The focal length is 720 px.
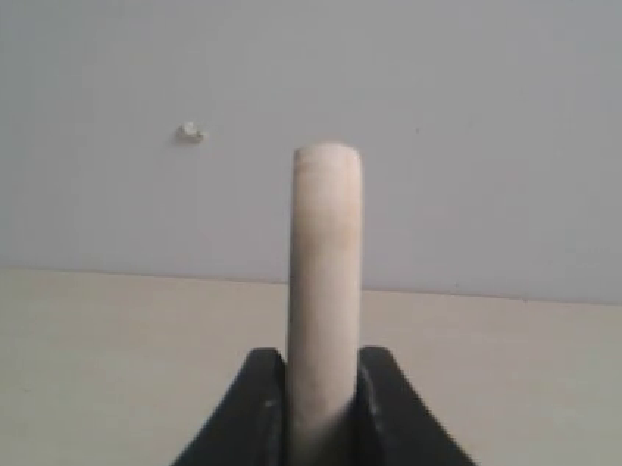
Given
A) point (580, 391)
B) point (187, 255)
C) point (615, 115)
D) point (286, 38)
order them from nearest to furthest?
point (580, 391) → point (615, 115) → point (286, 38) → point (187, 255)

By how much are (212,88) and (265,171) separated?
7.3 cm

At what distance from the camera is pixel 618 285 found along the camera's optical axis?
0.486 metres

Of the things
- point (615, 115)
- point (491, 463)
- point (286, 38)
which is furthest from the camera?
point (286, 38)

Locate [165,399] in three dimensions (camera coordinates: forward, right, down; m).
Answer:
(0.453, -0.089, 0.102)

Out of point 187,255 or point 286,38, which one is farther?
point 187,255

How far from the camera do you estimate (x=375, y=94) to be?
491 millimetres

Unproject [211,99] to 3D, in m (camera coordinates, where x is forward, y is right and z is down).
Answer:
(0.539, -0.075, -0.100)

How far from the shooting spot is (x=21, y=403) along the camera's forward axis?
1.537 ft

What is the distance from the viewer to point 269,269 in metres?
0.580

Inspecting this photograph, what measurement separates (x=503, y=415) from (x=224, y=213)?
0.272 m

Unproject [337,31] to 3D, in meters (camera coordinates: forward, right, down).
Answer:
(0.483, 0.018, -0.136)

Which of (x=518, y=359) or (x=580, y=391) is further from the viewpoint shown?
(x=518, y=359)

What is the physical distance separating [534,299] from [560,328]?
1.69 inches

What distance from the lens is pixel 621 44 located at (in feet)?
1.395

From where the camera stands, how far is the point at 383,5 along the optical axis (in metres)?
0.465

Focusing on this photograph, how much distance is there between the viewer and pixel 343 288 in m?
0.098

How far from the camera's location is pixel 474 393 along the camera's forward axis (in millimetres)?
419

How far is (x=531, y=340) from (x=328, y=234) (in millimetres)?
394

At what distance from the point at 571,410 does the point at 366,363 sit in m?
0.323

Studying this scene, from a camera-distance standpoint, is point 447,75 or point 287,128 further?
point 287,128

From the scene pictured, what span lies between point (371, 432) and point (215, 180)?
484 mm

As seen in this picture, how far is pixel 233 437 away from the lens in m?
0.089
